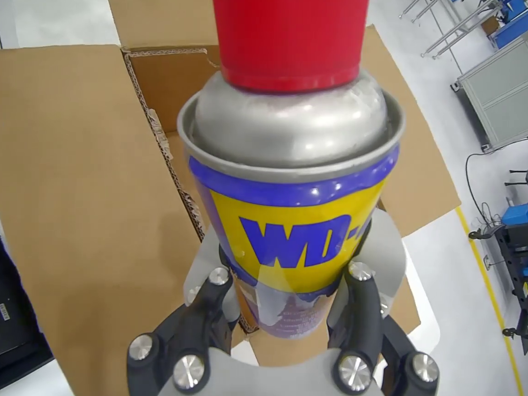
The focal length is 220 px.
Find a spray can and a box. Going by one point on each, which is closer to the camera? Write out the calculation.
Spray can: pixel (289, 163), depth: about 5.3 cm
Box: pixel (102, 215), depth: about 16.1 cm
Compare the depths: 5.3 < 16.1
Closer to the camera: spray can
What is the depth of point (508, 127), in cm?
220.3
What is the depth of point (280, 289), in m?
0.090
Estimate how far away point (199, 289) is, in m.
0.085
